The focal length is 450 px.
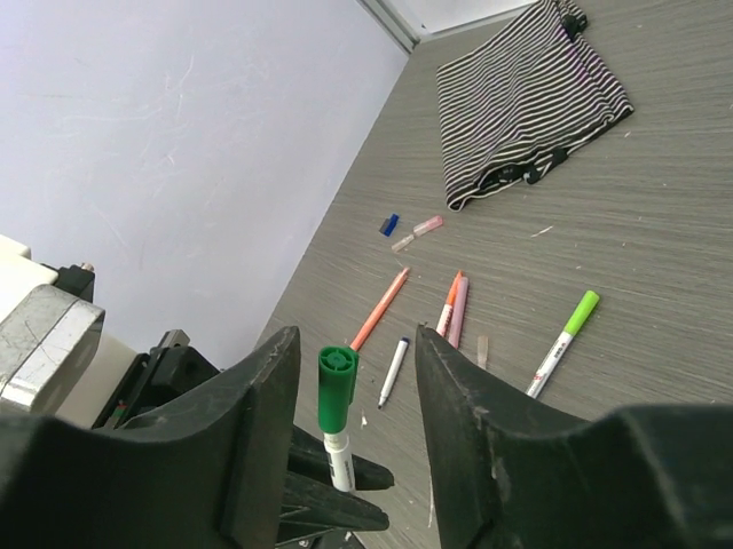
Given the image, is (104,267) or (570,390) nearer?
(570,390)

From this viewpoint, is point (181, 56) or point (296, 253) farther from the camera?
point (296, 253)

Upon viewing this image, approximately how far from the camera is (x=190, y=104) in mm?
692

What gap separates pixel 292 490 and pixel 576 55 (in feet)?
1.81

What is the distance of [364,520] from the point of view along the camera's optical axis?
0.20 meters

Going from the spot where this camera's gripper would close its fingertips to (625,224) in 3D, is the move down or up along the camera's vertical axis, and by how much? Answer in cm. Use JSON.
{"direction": "up", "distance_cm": 6.8}

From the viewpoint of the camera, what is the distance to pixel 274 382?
0.11 meters

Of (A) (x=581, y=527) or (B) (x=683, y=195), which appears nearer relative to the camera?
(A) (x=581, y=527)

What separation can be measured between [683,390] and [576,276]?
0.13 meters

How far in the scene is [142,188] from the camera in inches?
26.92

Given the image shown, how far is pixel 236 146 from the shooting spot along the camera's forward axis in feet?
2.45

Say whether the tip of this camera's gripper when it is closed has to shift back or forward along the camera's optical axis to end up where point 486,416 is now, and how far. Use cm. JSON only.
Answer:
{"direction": "back", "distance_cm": 7.6}

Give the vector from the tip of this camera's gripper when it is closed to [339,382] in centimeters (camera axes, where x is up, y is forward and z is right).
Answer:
(-1.4, -0.9, -0.4)

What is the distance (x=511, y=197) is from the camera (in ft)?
1.68

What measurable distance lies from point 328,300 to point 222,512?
61.1cm

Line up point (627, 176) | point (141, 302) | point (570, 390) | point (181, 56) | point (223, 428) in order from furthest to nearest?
point (141, 302)
point (181, 56)
point (627, 176)
point (570, 390)
point (223, 428)

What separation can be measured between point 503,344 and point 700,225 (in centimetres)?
19.0

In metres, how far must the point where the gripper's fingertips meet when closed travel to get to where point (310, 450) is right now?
0.09

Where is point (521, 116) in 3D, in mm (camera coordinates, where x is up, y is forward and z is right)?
(195, 532, 192)

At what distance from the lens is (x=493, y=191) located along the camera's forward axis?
53.2 cm

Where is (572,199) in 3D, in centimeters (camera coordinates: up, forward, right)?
(8.2, 45.4, 21.5)

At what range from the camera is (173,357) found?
0.648ft

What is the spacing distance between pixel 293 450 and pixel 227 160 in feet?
2.07

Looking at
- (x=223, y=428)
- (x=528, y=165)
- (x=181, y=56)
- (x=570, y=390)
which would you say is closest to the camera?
(x=223, y=428)

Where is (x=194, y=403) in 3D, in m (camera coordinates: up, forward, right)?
(-0.023, 0.084, -0.031)

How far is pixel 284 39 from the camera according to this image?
0.75 meters

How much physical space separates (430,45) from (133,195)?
0.56 meters
